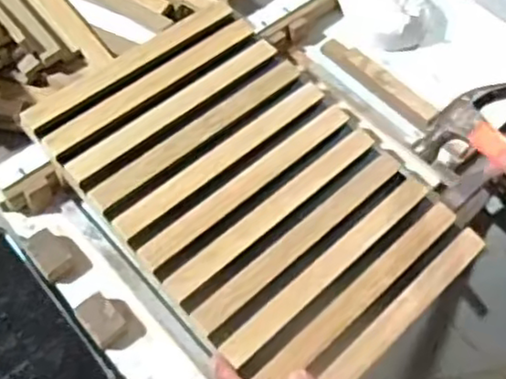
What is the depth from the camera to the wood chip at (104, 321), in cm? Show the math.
Edge pixels: (87, 297), (119, 339)
True size across the view ≈ 4.0 cm
Size in the image = √((119 - 87)² + (339 - 297)²) = 53 px
Focal length ≈ 660 px
Distance from the camera = focal length × true size / size in the image = 660 × 4.0 / 53 = 49.8 cm
